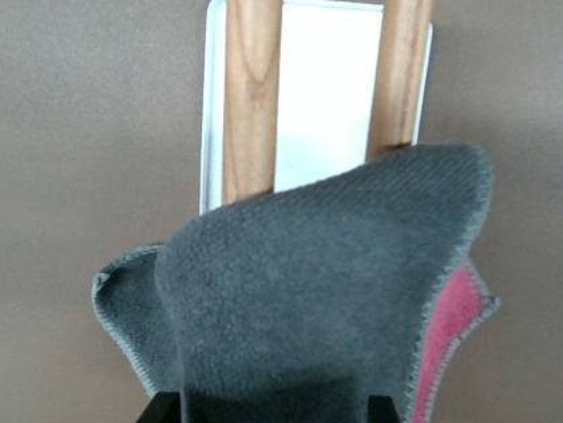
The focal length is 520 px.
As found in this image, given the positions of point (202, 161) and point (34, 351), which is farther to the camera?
point (34, 351)

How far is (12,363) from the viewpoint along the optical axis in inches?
11.88

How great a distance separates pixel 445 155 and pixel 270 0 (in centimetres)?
6.5

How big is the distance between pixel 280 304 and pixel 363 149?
0.140 m

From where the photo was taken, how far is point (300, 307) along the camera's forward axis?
0.145 metres

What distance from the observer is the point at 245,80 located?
5.40 inches

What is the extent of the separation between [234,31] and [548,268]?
8.93 inches

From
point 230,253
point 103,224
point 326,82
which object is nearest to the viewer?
point 230,253

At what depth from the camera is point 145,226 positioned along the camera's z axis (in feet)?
0.924

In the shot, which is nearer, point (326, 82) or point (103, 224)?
point (326, 82)

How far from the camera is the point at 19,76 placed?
0.269 metres

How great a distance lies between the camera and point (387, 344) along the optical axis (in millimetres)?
156

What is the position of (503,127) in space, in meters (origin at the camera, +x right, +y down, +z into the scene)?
(0.114, -0.043, 0.263)

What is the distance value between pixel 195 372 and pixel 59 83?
18.5cm

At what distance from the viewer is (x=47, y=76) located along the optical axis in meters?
0.268

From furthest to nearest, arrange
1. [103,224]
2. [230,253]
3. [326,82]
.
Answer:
[103,224]
[326,82]
[230,253]

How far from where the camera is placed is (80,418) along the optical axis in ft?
1.008

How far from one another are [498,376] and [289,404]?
19.2cm

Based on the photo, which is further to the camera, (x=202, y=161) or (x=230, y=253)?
(x=202, y=161)

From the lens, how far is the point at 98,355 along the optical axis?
0.298 metres

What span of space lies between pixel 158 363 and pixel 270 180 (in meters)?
0.120

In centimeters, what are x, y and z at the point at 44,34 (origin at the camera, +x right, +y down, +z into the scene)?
(-11.6, -8.7, 26.4)

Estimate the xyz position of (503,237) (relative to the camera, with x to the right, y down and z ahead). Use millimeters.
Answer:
(120, 14, 275)
